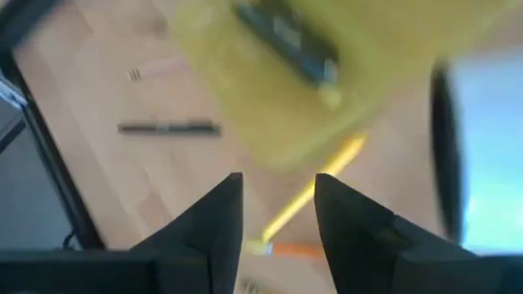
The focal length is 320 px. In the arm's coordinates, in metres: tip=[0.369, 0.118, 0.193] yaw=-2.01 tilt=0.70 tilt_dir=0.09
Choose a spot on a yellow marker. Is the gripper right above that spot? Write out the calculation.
Yellow marker: at (351, 149)
Going straight down, the gripper lands at: (350, 204)
Error right in the image ≈ 0.005 m
Error up in the image ≈ 0.051 m
Image right, in the arm's axes = (cos(yaw), sin(yaw)) = (cos(-2.01), sin(-2.01)) = (-0.425, -0.905)
Image up, in the arm's axes = (-sin(yaw), cos(yaw)) = (0.905, -0.425)
Move = error right * image right + error up * image up = 0.005 * (-0.425, -0.905) + 0.051 * (0.905, -0.425) = (0.044, -0.026) m
New position = tip + move = (0.369, 0.118) + (0.044, -0.026) = (0.413, 0.092) m
Length of the move = sqrt(0.044^2 + (-0.026)^2) = 0.051 m
Lined up (within 0.02 m)? 0.051 >= 0.02, so no
